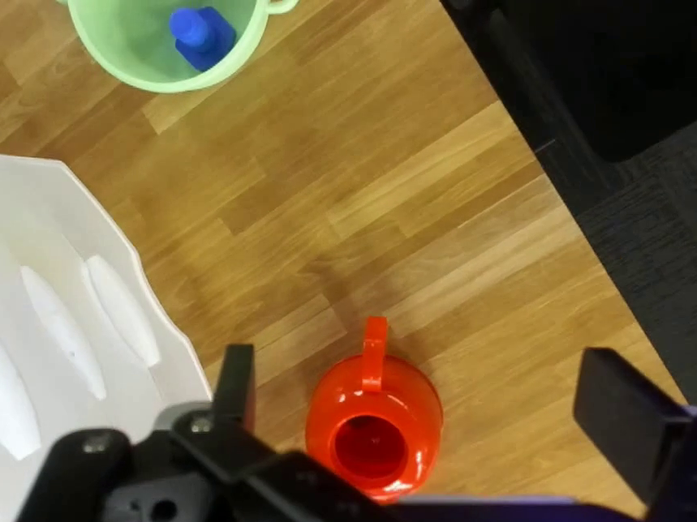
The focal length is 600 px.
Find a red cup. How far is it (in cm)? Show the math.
Pixel: (375, 412)
Edge pixels: (327, 371), (436, 456)
Size in the image = √((436 − 327)² + (456 − 371)²) = 138 px
Physical size ≈ 10.5 cm
Depth = focal length × physical size / size in the image = 600 × 10.5 / 138 = 45.7 cm
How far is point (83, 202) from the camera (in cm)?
44.6
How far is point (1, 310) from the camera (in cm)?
27.0
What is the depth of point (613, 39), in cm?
43.5
